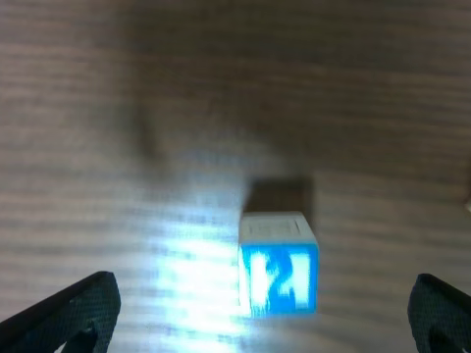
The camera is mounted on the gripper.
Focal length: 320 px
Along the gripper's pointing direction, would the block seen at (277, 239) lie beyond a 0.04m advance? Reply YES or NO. NO
